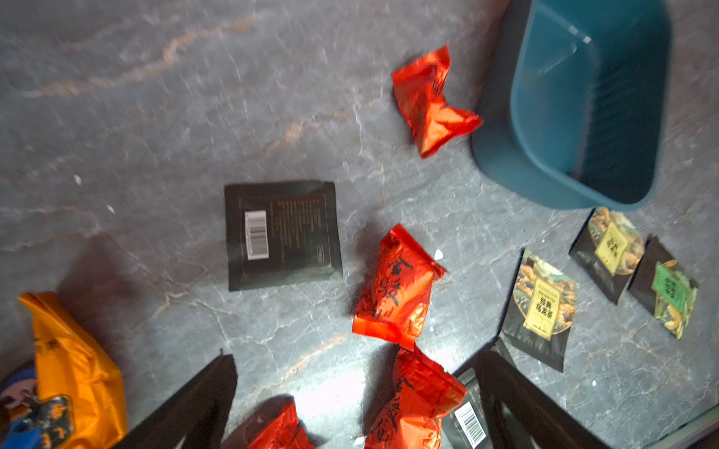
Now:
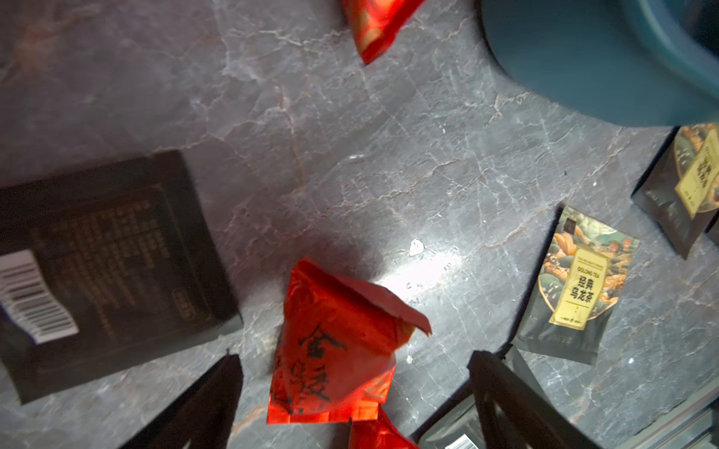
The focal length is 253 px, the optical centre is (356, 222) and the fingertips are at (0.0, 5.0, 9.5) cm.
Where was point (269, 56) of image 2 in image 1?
[377, 150]
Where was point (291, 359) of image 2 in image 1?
[381, 277]
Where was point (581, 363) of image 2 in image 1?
[554, 370]
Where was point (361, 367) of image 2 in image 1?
[418, 281]
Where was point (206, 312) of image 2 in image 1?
[328, 262]
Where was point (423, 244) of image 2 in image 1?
[442, 254]
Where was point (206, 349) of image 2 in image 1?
[320, 287]
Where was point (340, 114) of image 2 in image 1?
[405, 179]
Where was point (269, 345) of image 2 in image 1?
[351, 294]
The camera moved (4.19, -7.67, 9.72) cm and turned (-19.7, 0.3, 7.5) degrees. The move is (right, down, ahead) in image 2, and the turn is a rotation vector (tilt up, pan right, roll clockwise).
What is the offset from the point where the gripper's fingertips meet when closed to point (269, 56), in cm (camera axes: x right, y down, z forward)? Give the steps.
In image 1: (377, 150)
Lens distortion: small
Corrected for the turn = (377, 150) rotated by (19.7, -0.3, -7.5) degrees = (362, 39)
Parallax in x = 362 − 269 = 93 px
Pixels from centre = 362 − 356 = 6 px
Depth = (focal length × move right − pixels from centre × move ahead) ÷ parallax = (253 × 4.19 − 6 × 9.72) ÷ 93 = (1060.07 − 58.32) ÷ 93 = 1001.75 ÷ 93 = 10.8 cm
Right of the camera ≈ -3.8 cm
Down from the camera ≈ -6.7 cm
From the fingertips = (right, down, depth) − fingertips = (-3.8, -6.7, 10.8) − (0.0, 5.0, 9.5) = (-3.8, -11.7, 1.3) cm
Is that point where the fingertips would close? no
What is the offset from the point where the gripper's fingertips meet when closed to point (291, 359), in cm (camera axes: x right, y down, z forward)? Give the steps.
In image 1: (381, 277)
Lens distortion: small
Corrected for the turn = (381, 277) rotated by (19.7, -0.3, -7.5) degrees = (381, 186)
Parallax in y = 186 − 359 = -173 px
Pixels from centre = 186 − 222 = -36 px
Depth = (focal length × move down − pixels from centre × move ahead) ÷ parallax = (253 × (-7.67) − (-36) × 9.72) ÷ (-173) = (-1940.51 − (-349.92)) ÷ (-173) = -1590.59 ÷ (-173) = 9.2 cm
Right of the camera ≈ -2.4 cm
Down from the camera ≈ 4.6 cm
From the fingertips = (right, down, depth) − fingertips = (-2.4, 4.6, 9.2) − (0.0, 5.0, 9.5) = (-2.4, -0.4, -0.3) cm
Is that point where the fingertips would close? maybe
